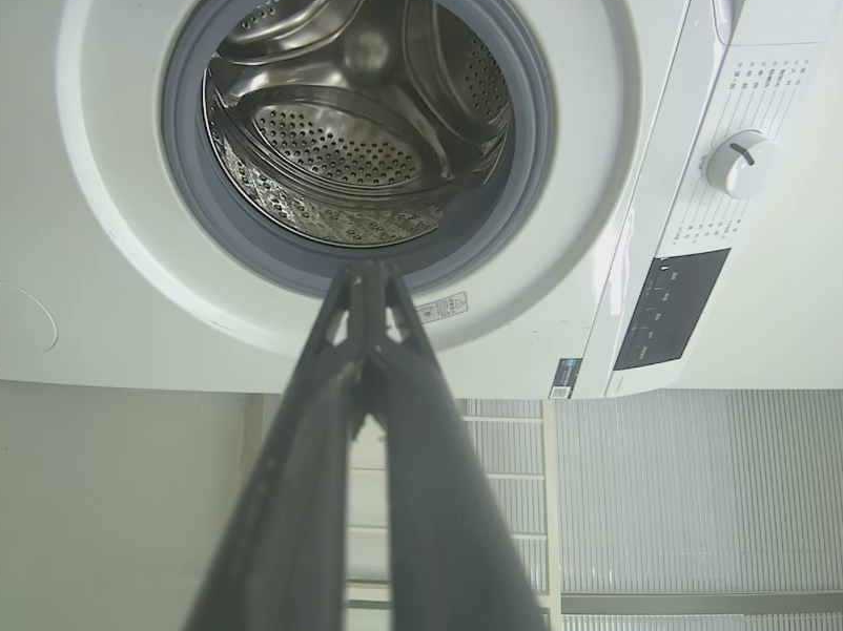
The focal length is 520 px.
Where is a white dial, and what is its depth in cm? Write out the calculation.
Location: (741, 165)
Endpoints: (719, 189), (770, 138)
Span in pixels = sqrt((770 - 719)^2 + (189 - 138)^2) = 72 px
True span: about 5.8 cm
Depth = focal length * true span / span in pixels = 520 * 5.8 / 72 = 41.9 cm
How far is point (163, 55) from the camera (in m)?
0.426
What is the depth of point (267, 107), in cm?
50.0
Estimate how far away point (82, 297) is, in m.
0.545
